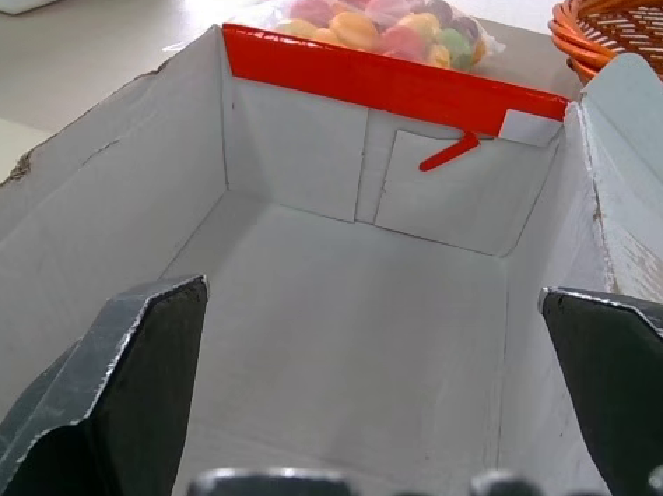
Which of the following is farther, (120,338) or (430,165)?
(430,165)

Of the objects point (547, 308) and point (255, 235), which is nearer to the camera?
point (547, 308)

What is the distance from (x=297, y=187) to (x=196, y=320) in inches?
7.43

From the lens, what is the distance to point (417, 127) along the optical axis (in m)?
0.24

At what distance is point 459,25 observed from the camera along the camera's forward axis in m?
0.40

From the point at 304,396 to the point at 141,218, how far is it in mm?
90

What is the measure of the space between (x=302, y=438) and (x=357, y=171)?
131mm

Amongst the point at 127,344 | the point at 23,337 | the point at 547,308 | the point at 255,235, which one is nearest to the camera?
the point at 127,344

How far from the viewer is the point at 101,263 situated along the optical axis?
19.0 cm

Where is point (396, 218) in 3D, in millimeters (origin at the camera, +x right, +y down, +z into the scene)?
(33, -15, 275)

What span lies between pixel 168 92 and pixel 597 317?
0.18m

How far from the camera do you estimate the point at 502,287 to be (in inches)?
10.10

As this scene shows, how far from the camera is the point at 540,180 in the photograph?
244mm

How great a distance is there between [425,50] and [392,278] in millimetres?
181

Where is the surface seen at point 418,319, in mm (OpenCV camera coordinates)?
(38, 31, 236)

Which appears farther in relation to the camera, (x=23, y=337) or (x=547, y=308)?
(x=23, y=337)

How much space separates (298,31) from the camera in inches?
13.36

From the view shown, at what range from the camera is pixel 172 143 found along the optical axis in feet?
0.72

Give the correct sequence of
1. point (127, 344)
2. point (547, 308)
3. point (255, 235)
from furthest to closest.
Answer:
point (255, 235)
point (547, 308)
point (127, 344)

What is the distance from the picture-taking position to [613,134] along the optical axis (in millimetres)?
208

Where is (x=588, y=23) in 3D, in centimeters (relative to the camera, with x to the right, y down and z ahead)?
(19.1, -16.8, 41.0)

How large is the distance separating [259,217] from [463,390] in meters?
0.13

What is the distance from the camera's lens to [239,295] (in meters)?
0.24
